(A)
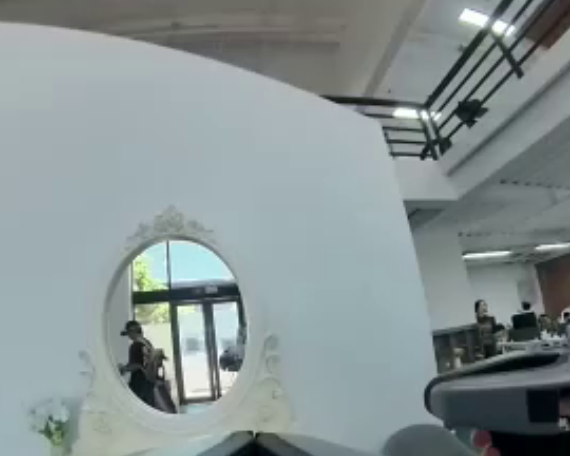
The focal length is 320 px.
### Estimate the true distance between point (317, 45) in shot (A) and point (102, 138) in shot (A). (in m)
About 4.955 m

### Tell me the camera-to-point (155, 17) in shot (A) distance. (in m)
About 4.170 m

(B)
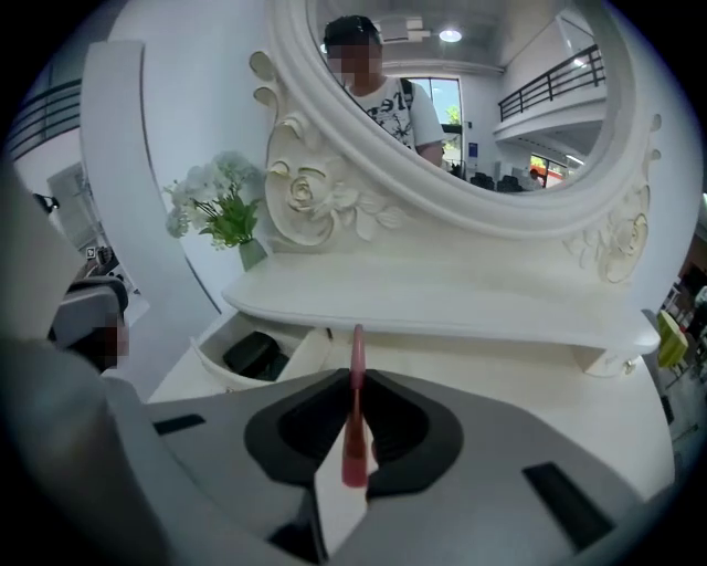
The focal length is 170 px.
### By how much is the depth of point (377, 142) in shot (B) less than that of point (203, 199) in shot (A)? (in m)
0.937 m

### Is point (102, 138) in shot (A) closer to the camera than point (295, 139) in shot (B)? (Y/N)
N

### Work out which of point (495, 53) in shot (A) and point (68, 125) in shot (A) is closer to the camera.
Point (68, 125) in shot (A)

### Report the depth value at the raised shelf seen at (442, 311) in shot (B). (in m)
About 0.143 m

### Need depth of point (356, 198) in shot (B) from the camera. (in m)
About 0.198 m

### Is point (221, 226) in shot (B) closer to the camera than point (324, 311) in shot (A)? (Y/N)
Y

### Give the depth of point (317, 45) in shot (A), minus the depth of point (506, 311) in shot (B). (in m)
4.954 m

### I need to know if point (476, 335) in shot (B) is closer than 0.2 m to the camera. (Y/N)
Y

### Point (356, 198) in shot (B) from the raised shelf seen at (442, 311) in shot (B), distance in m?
About 0.166 m

